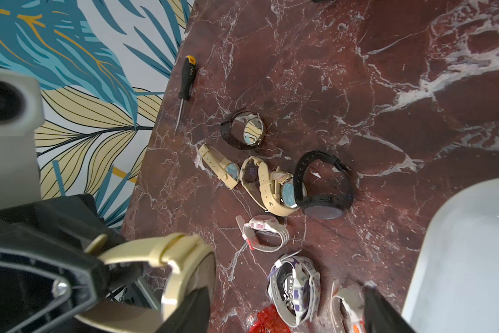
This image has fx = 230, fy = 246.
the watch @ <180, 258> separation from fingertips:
4.5 cm.
